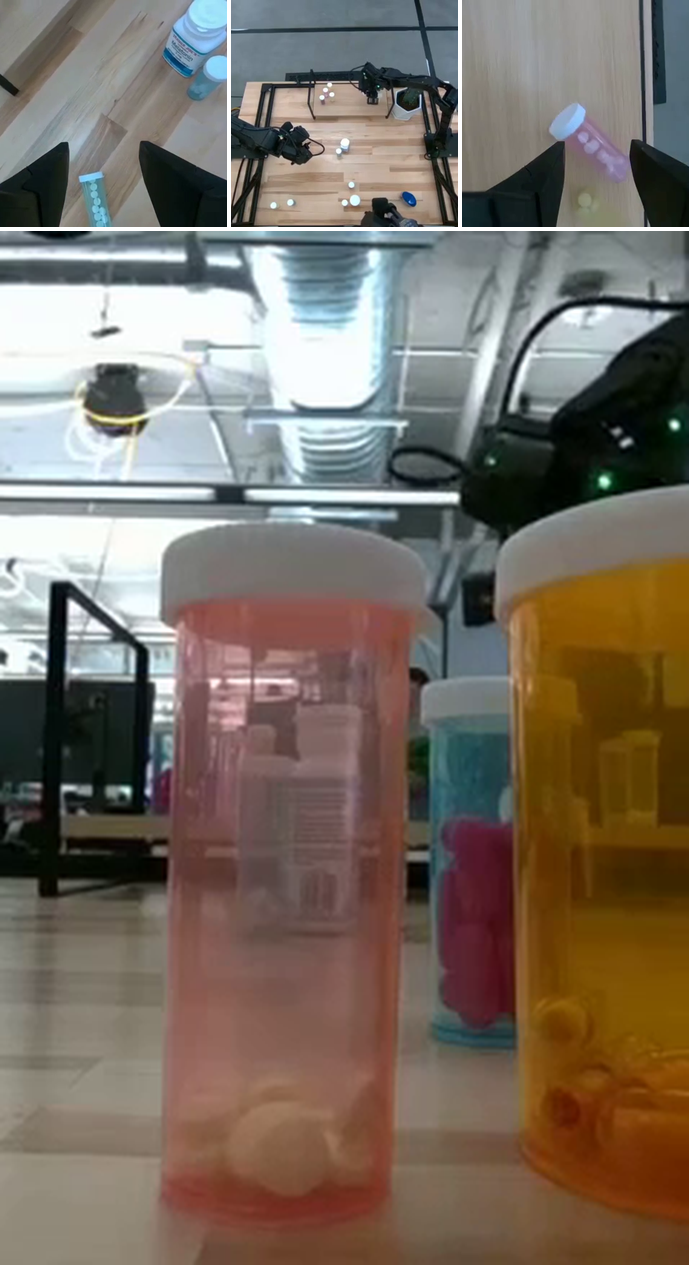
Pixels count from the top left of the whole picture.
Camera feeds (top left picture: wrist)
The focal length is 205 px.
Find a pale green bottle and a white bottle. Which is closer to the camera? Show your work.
Pale green bottle: at (94, 201), depth ≈ 21.7 cm
White bottle: at (197, 31), depth ≈ 19.5 cm
Depths: 19.5 < 21.7
Answer: white bottle
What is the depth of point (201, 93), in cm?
23.5
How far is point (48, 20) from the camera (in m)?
0.262
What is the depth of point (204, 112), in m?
0.247
